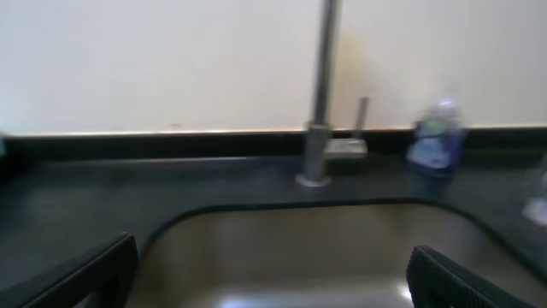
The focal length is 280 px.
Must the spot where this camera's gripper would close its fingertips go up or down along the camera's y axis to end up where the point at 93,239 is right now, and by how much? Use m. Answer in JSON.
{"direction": "down", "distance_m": 0.064}

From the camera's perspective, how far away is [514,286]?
29.8 centimetres

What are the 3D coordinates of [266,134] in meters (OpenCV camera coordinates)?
(-0.014, -0.043, 0.515)

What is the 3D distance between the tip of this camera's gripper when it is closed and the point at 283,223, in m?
0.302

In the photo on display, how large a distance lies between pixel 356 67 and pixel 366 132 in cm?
12.5

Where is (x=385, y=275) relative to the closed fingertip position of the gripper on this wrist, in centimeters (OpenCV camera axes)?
(12.7, 10.6, 22.1)

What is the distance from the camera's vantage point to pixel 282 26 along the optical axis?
466 millimetres

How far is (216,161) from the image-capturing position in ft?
1.643

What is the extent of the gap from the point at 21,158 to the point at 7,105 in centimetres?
8.9

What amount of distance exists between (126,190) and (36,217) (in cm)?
10.5

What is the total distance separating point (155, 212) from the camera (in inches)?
14.42

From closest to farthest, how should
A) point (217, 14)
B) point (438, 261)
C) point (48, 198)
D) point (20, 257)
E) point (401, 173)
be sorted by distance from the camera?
1. point (438, 261)
2. point (20, 257)
3. point (48, 198)
4. point (217, 14)
5. point (401, 173)

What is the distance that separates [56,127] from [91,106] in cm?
7.2

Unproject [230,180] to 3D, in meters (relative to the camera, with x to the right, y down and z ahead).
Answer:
(-0.070, 0.036, 0.445)

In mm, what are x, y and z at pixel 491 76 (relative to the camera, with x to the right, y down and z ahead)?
(439, -164, 556)

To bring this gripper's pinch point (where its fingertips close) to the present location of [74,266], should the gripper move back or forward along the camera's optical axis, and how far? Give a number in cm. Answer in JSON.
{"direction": "back", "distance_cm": 2.5}

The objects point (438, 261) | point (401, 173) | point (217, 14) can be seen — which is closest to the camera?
point (438, 261)

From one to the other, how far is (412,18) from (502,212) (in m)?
0.349

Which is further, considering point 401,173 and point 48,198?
point 401,173

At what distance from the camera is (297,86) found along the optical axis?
1.674 feet

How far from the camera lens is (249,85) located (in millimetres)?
497

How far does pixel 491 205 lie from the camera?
0.420 metres

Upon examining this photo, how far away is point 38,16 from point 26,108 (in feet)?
0.488

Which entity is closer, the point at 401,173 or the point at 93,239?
the point at 93,239

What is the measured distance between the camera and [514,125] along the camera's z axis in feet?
2.005

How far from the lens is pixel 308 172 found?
453 mm

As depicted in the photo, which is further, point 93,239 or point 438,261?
point 93,239
